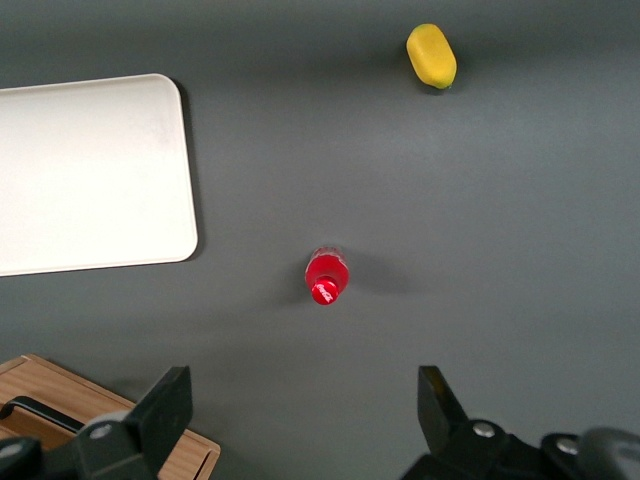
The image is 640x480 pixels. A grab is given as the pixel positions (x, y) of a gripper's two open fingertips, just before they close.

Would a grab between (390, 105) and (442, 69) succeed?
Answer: No

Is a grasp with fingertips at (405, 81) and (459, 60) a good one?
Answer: Yes

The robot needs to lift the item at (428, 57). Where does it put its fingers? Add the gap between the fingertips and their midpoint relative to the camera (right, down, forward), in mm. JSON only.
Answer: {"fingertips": [[400, 77], [456, 45]], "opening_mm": 90, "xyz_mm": [146, -254, 542]}

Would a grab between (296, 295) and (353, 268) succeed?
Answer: Yes

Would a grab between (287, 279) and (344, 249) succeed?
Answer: No

